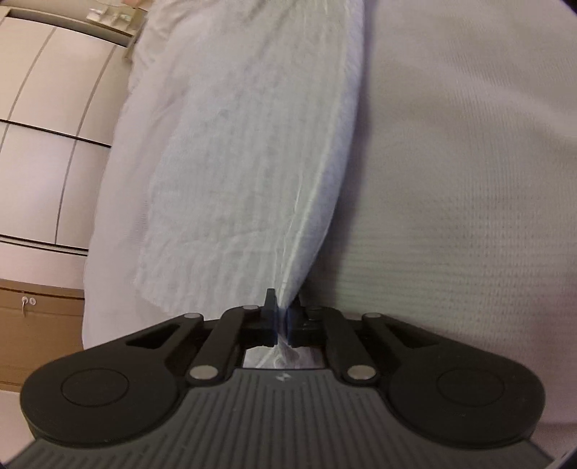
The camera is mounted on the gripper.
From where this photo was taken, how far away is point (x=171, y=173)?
30.6 cm or so.
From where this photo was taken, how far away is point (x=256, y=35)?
24.1 cm or so.
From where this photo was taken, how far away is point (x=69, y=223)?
143.9 cm or so.
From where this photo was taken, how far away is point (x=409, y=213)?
10.4 cm or so.
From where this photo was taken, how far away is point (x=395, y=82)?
11.3 cm or so.
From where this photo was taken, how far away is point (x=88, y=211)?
153.2 cm or so.
